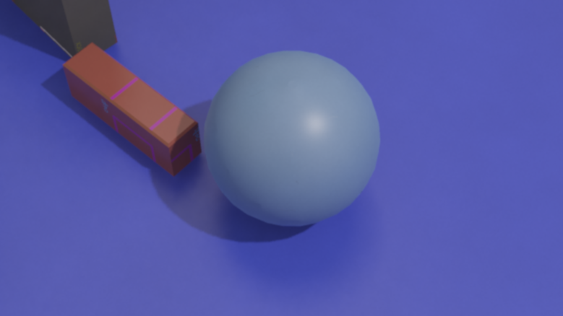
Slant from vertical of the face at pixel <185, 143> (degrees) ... 0°
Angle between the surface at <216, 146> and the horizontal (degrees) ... 65°
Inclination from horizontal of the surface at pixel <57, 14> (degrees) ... 90°
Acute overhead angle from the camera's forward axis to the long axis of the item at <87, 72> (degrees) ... 48°
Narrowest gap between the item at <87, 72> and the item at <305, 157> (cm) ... 0.7 centimetres
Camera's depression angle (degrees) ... 56°
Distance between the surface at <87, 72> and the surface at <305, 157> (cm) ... 9.6 centimetres
